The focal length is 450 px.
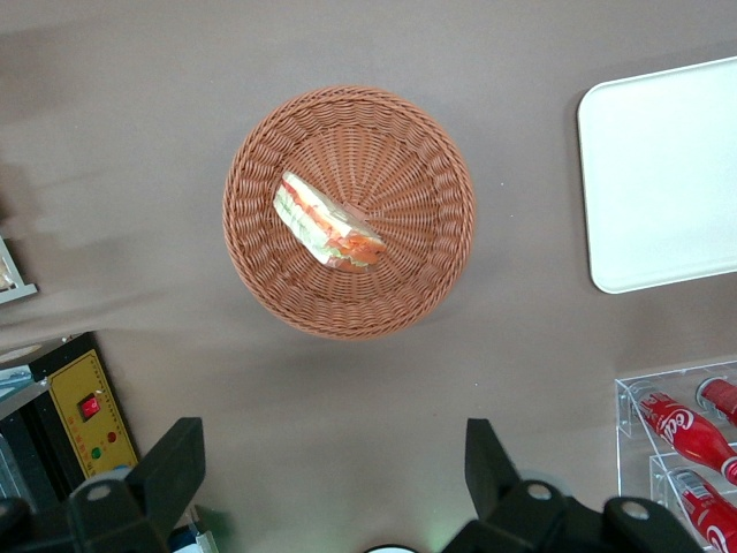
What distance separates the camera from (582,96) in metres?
0.54

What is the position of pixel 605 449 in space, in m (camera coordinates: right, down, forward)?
(0.342, 0.245, 0.650)

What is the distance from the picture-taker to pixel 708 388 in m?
0.62

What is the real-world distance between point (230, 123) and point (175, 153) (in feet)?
0.26

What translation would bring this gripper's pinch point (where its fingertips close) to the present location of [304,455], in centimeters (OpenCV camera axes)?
(-8.5, 19.9, 48.2)

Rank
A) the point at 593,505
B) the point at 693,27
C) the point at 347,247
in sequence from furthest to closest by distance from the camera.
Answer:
the point at 593,505
the point at 693,27
the point at 347,247

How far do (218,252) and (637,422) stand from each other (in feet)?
2.08

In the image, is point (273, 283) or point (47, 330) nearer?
point (273, 283)

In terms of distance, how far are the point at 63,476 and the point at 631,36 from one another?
2.744ft

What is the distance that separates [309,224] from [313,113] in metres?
0.13

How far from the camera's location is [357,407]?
2.067ft

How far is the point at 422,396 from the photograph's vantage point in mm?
628

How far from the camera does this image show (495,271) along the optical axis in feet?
1.93

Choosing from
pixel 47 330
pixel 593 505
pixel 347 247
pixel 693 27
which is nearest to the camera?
pixel 347 247

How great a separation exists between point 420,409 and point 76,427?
434mm

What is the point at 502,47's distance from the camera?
53.0 cm

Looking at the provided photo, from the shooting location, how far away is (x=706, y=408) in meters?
0.63

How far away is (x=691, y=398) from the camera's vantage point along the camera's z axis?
0.63 m

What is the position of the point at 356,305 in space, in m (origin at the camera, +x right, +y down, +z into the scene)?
(-0.020, 0.030, 0.575)

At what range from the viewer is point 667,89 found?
54.0 cm

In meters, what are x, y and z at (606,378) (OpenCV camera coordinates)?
(0.330, 0.135, 0.625)

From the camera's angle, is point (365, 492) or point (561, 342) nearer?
point (561, 342)

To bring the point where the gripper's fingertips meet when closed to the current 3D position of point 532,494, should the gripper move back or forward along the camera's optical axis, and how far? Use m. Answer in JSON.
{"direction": "back", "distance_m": 0.061}

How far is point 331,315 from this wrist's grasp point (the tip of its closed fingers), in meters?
0.40

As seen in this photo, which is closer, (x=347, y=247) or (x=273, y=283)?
(x=347, y=247)

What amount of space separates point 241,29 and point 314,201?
9.11 inches

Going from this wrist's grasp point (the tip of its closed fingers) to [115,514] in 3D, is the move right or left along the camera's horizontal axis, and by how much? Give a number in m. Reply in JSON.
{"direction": "left", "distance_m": 0.043}
